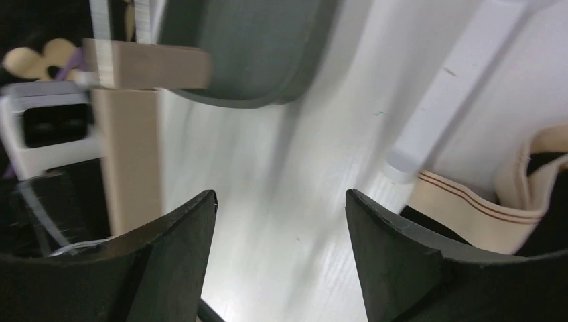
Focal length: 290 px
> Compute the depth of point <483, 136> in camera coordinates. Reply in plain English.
The camera sees point <483, 136> at a depth of 23.3 cm.
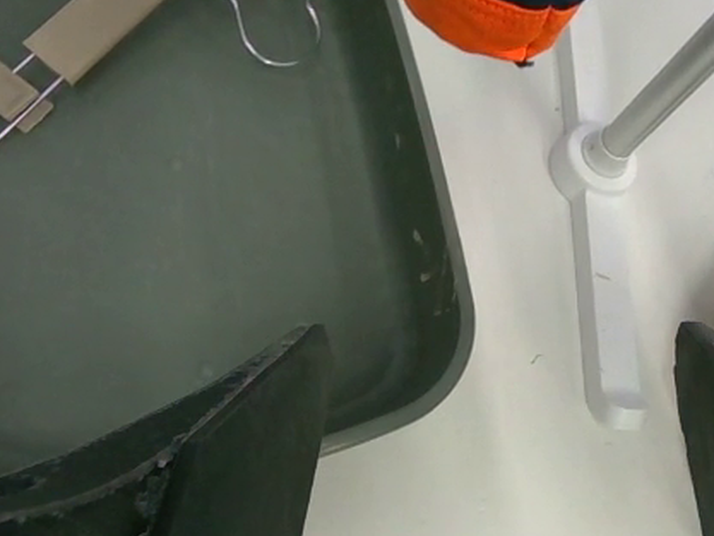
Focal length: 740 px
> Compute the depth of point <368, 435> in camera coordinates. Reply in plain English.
The camera sees point <368, 435> at a depth of 35.0 cm.
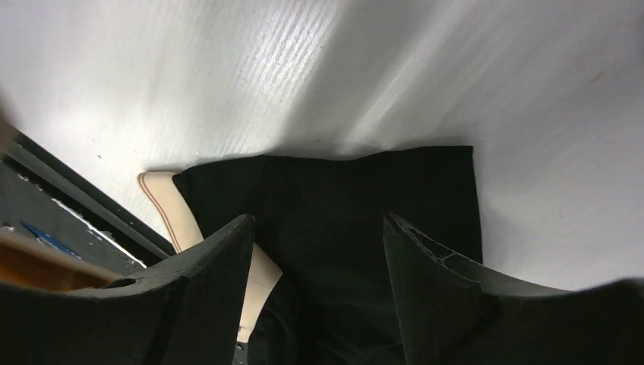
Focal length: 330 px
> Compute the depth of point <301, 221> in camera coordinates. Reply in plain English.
The camera sees point <301, 221> at a depth of 19.3 cm.
